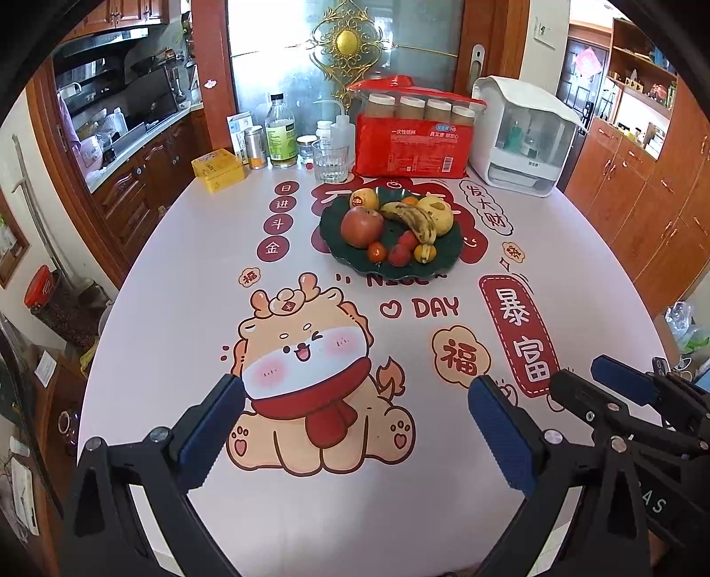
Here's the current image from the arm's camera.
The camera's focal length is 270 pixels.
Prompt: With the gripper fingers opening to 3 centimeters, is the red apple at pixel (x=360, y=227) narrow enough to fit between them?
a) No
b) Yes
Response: a

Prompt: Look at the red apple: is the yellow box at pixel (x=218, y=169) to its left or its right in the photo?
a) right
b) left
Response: b

